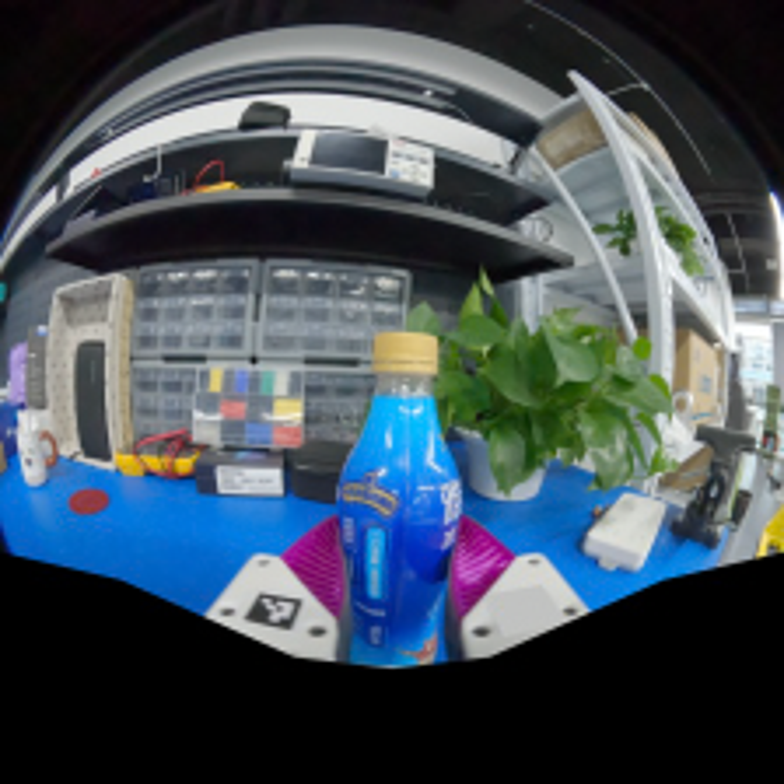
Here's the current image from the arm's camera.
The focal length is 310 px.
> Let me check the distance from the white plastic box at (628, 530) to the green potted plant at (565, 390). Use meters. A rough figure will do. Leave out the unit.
0.20
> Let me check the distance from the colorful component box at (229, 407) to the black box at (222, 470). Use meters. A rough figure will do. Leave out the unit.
0.11
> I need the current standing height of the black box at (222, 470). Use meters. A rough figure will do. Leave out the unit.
0.05
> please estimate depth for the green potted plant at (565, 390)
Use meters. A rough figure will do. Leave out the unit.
0.28
